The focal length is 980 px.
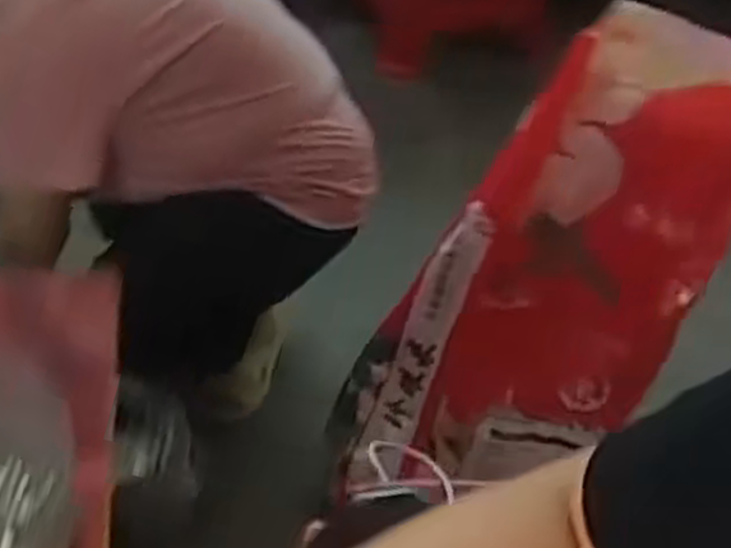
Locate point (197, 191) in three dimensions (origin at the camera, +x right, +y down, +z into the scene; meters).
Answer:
(-0.205, -0.101, 1.185)

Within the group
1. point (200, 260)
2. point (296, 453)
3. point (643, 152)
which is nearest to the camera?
point (643, 152)

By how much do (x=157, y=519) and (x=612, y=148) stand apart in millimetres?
685

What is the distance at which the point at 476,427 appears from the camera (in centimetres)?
121.0

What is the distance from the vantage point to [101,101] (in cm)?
130.3

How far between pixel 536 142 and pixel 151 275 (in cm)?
46.3

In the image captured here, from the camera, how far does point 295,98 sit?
3.981 ft

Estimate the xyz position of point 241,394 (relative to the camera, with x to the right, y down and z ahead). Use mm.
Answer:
(-185, 179, 1458)

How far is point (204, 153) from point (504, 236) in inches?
13.82

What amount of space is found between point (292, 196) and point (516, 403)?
1.171ft

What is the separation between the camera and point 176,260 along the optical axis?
1.17 m

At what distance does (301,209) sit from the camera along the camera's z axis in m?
1.23

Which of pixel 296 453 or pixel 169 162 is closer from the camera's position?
pixel 169 162

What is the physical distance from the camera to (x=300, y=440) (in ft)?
4.90

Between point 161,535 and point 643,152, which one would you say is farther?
point 161,535

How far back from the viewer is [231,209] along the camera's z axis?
3.901 feet

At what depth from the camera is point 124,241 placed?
45.33 inches

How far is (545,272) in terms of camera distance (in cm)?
112.5

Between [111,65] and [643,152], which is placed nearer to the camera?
[643,152]

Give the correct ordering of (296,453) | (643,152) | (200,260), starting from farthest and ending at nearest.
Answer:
(296,453) → (200,260) → (643,152)

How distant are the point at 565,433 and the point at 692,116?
394 mm

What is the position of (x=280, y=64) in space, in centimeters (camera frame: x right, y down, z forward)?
(-10.5, -25.6, 119.5)

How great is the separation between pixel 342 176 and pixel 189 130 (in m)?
0.23
